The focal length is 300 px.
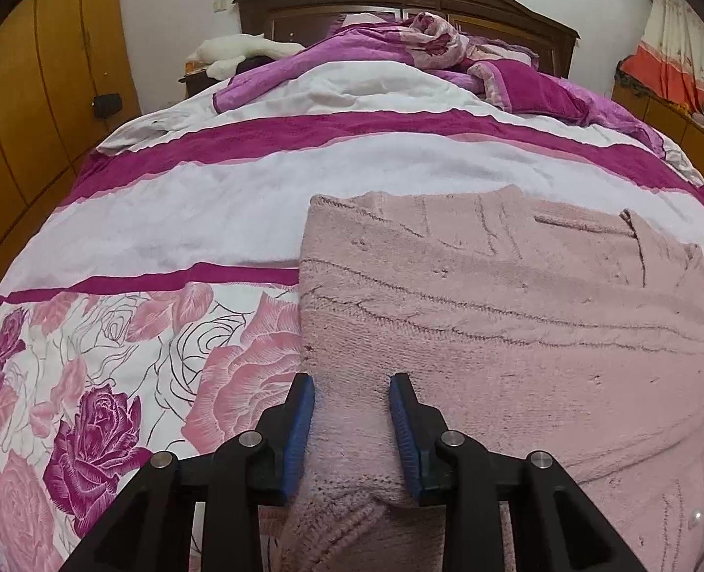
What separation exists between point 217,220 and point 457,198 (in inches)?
7.38

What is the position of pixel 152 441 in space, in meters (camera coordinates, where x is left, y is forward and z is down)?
(0.093, 0.103, 0.071)

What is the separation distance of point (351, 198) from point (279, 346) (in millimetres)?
121

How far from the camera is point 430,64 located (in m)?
0.537

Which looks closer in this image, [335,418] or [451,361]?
[335,418]

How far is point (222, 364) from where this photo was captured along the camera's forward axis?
133mm

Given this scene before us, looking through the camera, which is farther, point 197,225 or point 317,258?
point 197,225

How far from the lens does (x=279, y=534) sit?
0.082m

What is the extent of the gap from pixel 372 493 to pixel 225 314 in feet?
0.390

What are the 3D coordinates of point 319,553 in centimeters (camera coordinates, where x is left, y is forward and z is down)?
(1.1, 6.9, 8.8)

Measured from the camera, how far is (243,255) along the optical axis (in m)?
0.185

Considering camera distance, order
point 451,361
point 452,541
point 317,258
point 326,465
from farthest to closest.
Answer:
point 317,258, point 451,361, point 326,465, point 452,541

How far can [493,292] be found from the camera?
6.13 inches

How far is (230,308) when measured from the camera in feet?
0.517

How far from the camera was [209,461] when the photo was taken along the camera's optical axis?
68 mm

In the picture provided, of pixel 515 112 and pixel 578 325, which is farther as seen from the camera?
pixel 515 112

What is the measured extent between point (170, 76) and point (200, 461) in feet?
7.757

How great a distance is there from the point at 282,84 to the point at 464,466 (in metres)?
0.630

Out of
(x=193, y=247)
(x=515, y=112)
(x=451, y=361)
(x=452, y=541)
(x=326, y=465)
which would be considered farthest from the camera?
(x=515, y=112)

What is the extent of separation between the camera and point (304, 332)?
135mm

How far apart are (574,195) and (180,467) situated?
1.222 feet

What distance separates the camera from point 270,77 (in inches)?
18.71

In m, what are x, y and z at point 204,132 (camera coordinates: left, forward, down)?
(0.242, 0.408, -0.257)
